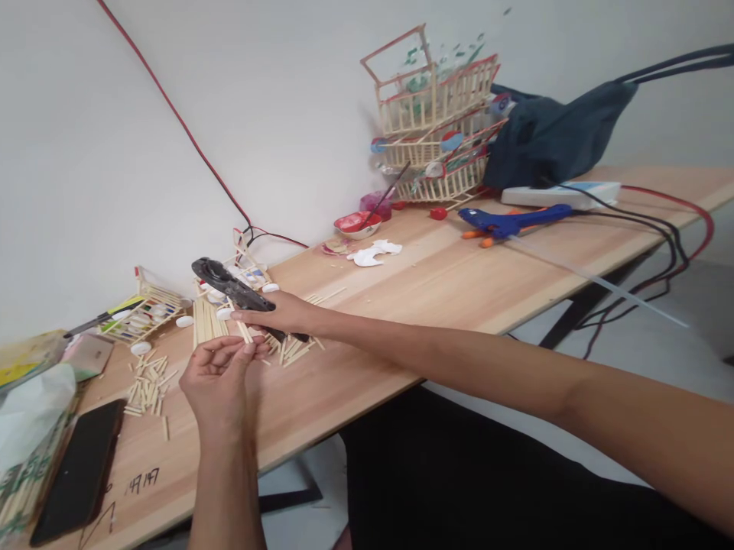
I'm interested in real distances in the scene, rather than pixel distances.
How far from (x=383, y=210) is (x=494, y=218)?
0.208 meters

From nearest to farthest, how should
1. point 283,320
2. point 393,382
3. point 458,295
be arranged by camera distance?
point 283,320 → point 393,382 → point 458,295

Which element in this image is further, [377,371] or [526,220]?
[526,220]

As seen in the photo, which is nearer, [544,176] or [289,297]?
[289,297]

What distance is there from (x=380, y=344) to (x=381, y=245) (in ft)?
0.896

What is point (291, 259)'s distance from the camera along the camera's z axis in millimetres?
534

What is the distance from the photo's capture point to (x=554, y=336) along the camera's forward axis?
0.759 m

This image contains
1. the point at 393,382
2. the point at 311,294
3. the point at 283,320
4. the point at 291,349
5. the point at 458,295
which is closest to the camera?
the point at 283,320

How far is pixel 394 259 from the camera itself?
46.6 centimetres

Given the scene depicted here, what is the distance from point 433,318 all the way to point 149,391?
45.2 cm

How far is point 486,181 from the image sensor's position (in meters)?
0.530

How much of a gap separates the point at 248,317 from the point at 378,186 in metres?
0.465

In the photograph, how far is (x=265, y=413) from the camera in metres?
0.270

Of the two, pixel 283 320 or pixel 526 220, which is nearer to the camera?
pixel 283 320

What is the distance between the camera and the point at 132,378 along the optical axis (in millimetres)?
325

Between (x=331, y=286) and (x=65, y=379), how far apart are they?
501mm

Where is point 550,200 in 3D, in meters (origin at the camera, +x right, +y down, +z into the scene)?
(0.271, -0.153, 0.477)

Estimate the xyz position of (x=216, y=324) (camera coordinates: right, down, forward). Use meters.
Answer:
(-0.271, 0.123, 0.390)

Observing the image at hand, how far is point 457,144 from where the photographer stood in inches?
16.14

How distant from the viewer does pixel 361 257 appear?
467mm

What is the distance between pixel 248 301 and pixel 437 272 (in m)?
0.294

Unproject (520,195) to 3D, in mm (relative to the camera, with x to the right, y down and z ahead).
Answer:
(250, -181, 512)

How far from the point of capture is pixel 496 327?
0.337 metres
